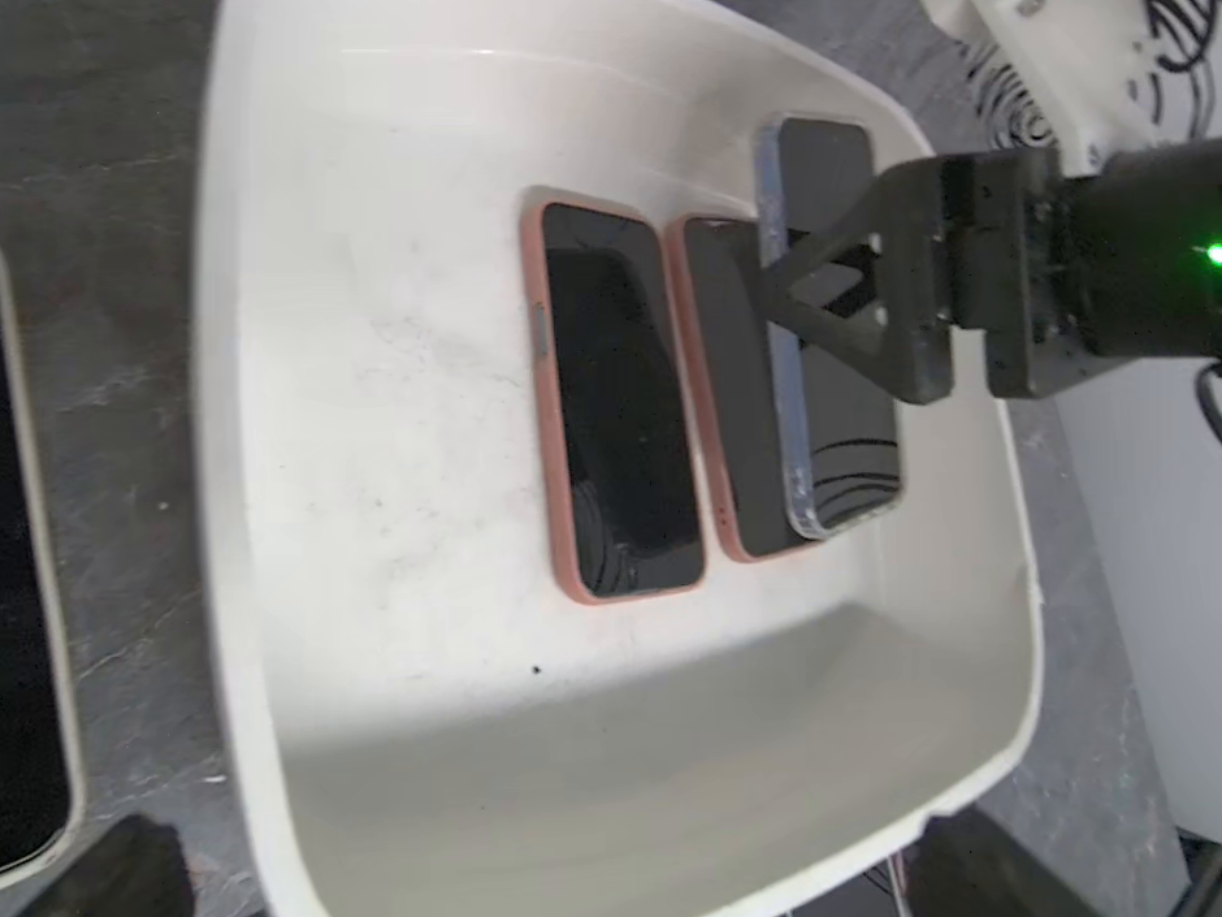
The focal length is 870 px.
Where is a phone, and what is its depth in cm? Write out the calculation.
Position in the image: (611, 402)
Edges: (580, 200), (634, 594)
Apparent size = sqrt((634 - 580)^2 + (594 - 200)^2) = 398 px
Real size ≈ 14.8 cm
Depth = focal length * real size / apparent size = 870 * 14.8 / 398 = 32.4 cm
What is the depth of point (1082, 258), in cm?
24.4
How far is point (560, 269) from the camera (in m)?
0.343
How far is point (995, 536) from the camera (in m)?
0.392
